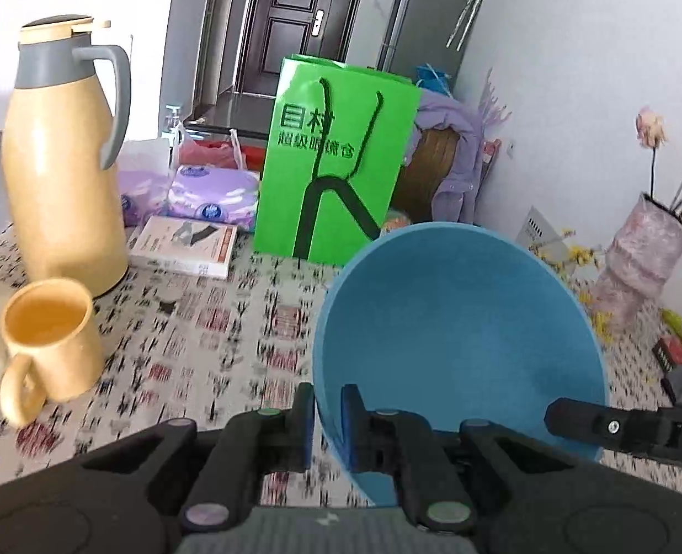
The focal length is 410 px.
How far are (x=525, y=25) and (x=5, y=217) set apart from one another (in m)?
3.071

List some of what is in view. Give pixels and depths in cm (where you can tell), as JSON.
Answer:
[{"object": "bowl", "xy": [459, 334], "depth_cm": 21.9}, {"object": "yellow mug", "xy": [51, 339]}, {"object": "white box", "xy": [186, 245], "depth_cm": 51.3}, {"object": "yellow thermos jug", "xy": [62, 157], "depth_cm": 31.9}, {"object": "green paper bag", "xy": [332, 163], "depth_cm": 51.0}, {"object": "pink vase", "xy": [646, 251], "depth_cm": 55.9}]

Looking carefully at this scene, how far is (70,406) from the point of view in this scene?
309 mm

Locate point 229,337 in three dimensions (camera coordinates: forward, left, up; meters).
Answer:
(0.435, 0.122, -0.066)

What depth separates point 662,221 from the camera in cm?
52.6

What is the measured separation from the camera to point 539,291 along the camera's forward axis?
200mm

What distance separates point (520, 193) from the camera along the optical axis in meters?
1.739

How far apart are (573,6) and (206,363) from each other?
197.2cm

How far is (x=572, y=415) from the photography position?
0.516 feet

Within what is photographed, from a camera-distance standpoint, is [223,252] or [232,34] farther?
[232,34]

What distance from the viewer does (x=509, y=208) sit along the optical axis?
1.825 m

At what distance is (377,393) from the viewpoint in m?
0.199

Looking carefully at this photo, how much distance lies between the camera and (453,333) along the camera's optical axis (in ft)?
0.718

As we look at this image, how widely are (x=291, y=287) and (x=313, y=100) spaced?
0.237 metres

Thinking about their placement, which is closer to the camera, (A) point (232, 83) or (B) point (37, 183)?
(B) point (37, 183)

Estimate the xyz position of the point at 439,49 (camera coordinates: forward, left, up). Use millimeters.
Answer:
(2637, -727, 1669)

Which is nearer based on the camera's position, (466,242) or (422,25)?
(466,242)

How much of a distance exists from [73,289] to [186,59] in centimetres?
300.1
